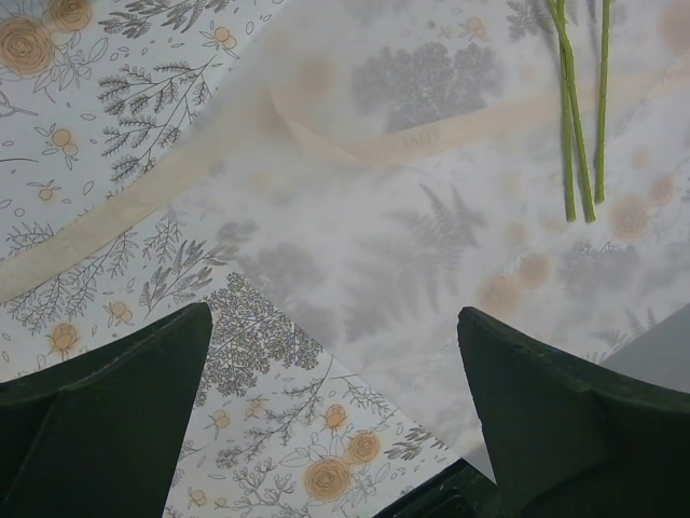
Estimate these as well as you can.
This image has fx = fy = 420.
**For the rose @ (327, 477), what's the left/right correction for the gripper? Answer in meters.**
0.007 m left

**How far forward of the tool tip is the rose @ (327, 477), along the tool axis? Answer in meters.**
roughly 0.008 m

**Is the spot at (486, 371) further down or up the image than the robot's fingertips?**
down

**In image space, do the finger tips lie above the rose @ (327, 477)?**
yes

